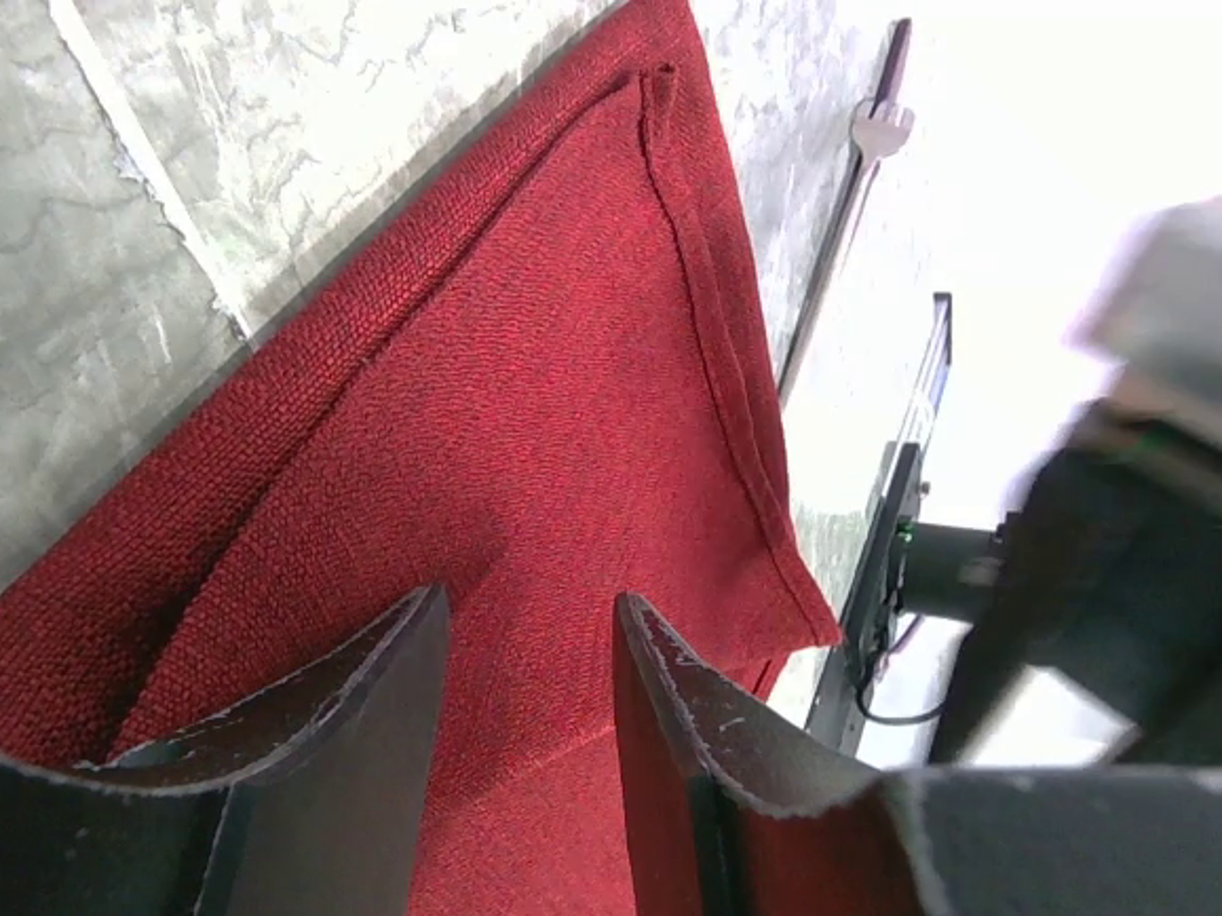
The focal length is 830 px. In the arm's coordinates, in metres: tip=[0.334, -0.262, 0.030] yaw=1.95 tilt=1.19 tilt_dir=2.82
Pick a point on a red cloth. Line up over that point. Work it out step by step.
Red cloth: pixel (520, 410)
Spot straight below the gripper: (456, 600)
Gap right in the image ≈ 0.016 m
Gap up in the image ≈ 0.035 m
Image right, in the arm's axes = (cos(yaw), sin(yaw)) = (cos(1.95), sin(1.95)) = (-0.370, 0.929)
Image up, in the arm's axes = (-sin(yaw), cos(yaw)) = (-0.929, -0.370)
Move = gap right × image right + gap up × image up = 0.016 × (-0.370, 0.929) + 0.035 × (-0.929, -0.370) = (-0.038, 0.002) m
Goal = tip + move = (0.334, -0.262) + (-0.038, 0.002) = (0.296, -0.260) m
Length of the move = √((-0.038)² + 0.002²) = 0.038 m
Lined up before moving (within 0.02 m)? 0.038 ≥ 0.02, so no
